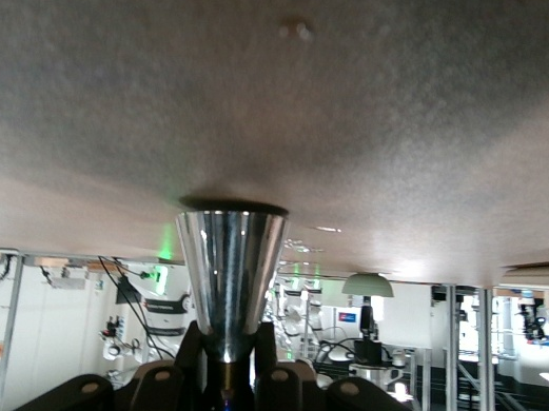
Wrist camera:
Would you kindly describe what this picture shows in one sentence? Black gripper fingers hold a shiny metal cup against a plain grey-brown surface, with white robot arms, metal frames and a pale green bowl-like object in the background.
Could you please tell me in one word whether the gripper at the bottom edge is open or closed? Closed
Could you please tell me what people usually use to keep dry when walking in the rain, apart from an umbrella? A raincoat
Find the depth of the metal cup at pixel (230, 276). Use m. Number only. 0.129
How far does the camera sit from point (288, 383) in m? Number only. 0.114
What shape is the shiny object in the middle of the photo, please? A flared cone with a flat end
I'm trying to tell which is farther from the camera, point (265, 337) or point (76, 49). point (265, 337)
